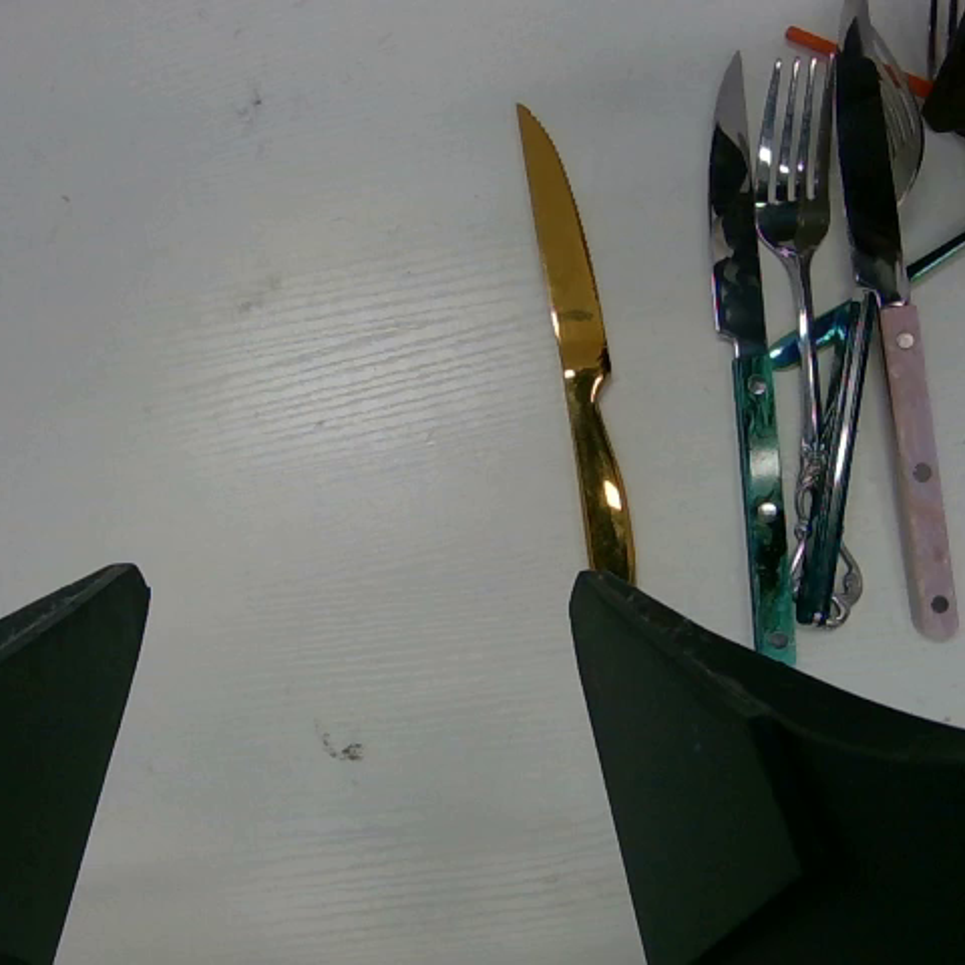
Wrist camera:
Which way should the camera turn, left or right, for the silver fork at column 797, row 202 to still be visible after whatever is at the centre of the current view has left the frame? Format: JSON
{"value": "right"}
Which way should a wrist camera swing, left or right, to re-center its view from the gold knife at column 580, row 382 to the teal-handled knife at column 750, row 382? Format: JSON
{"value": "right"}
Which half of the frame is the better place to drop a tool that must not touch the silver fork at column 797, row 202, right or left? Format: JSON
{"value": "left"}
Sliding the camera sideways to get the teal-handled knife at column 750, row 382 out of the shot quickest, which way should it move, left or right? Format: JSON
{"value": "left"}
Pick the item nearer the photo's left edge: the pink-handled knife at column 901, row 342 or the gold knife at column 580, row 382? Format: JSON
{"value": "the gold knife"}
